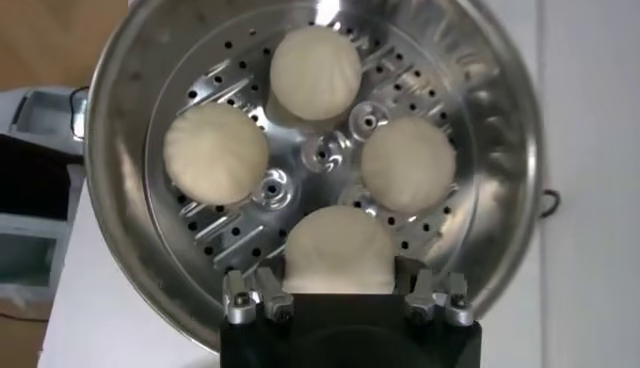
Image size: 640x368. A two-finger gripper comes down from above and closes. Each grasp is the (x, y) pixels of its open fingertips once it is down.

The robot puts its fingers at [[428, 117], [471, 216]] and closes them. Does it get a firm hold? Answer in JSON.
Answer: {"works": false, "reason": "slips"}

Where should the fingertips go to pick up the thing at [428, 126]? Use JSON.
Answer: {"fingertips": [[375, 119], [433, 215]]}

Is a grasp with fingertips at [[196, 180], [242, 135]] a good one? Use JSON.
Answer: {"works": false, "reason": "too_narrow"}

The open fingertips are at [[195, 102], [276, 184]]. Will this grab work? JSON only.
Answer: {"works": true}

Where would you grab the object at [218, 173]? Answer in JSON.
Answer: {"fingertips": [[171, 196], [266, 120]]}

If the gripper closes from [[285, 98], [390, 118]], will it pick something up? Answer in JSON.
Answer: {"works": false, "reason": "finger_hits_object"}

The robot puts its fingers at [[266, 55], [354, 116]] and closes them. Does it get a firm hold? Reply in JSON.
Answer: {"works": true}

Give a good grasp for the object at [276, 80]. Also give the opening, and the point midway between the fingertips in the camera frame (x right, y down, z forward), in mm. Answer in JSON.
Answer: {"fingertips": [[261, 68], [367, 89]], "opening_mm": 90, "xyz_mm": [-7, -88, 272]}

